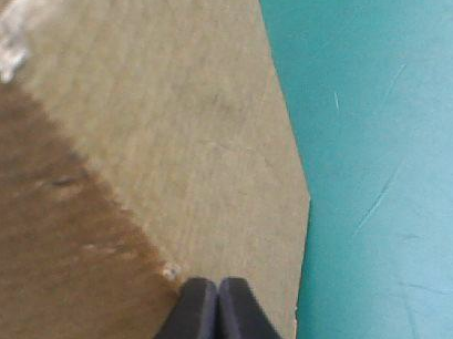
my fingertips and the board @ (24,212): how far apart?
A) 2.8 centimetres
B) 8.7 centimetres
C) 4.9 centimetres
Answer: C
